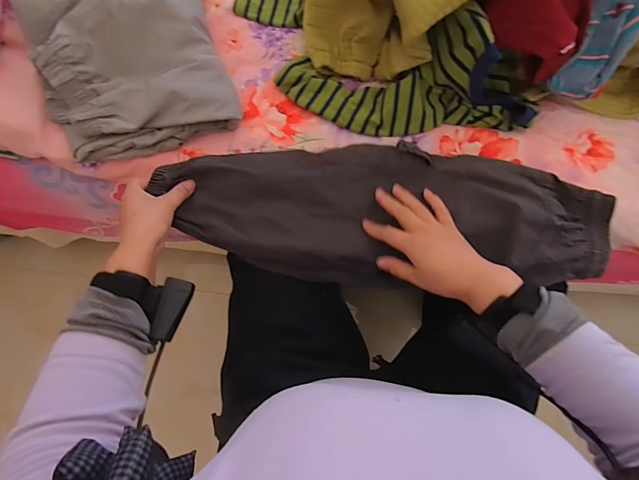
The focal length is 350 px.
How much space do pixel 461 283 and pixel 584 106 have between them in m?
0.427

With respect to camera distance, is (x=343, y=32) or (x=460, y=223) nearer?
(x=460, y=223)

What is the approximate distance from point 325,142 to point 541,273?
342 millimetres

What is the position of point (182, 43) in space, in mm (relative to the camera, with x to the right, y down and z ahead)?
(-193, -277, 501)

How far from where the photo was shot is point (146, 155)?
1.721ft

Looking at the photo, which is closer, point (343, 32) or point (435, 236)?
point (435, 236)

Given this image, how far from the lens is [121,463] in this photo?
0.219 m

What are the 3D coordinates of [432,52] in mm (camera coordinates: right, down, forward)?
(155, -258, 488)

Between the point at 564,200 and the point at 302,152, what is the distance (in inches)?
13.81

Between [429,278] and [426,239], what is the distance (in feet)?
0.149

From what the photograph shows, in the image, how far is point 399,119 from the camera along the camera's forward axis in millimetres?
526

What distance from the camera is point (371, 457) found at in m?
0.200

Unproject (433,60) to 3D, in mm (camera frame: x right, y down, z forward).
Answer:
(159, -250, 495)

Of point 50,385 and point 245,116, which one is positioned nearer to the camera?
point 50,385

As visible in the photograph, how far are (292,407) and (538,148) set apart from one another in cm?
51.6

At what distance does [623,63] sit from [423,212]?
39.6 centimetres

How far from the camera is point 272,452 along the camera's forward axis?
0.210 m

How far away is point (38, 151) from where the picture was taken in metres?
0.527

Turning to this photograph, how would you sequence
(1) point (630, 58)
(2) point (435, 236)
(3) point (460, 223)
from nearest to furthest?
(2) point (435, 236) → (3) point (460, 223) → (1) point (630, 58)

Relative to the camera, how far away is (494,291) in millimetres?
361

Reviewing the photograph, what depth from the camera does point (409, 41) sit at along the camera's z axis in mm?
449

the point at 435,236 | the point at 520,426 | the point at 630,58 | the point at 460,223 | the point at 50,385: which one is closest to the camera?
the point at 520,426

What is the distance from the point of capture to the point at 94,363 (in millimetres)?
339
